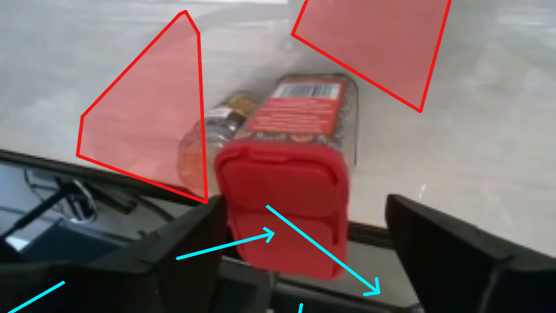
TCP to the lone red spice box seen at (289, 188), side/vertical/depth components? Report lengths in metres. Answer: 0.008 m to the left, 0.012 m up, 0.009 m back
